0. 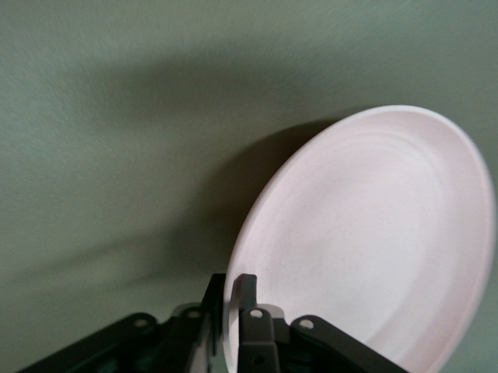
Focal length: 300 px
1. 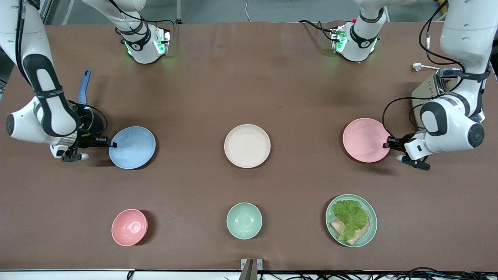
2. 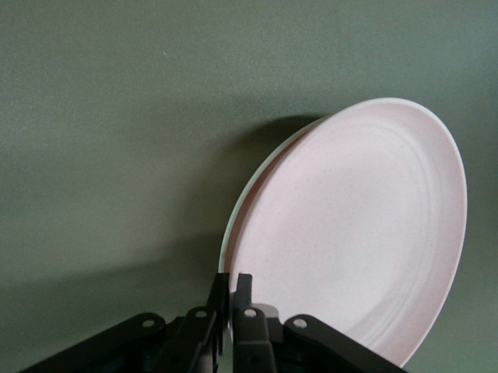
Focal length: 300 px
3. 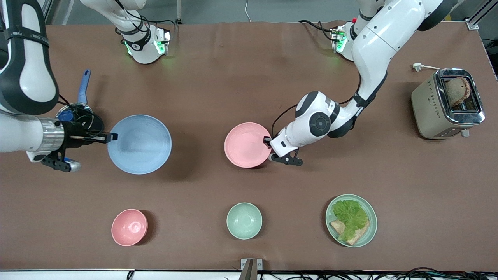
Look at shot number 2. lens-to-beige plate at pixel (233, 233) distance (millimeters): 158
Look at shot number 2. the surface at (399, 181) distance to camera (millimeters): 200
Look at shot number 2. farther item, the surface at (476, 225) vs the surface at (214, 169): surface at (476, 225)
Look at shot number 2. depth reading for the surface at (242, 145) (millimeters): 185
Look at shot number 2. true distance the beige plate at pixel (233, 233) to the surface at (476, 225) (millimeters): 255
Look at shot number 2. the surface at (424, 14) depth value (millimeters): 211
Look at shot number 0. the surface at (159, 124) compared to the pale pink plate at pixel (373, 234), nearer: surface at (159, 124)
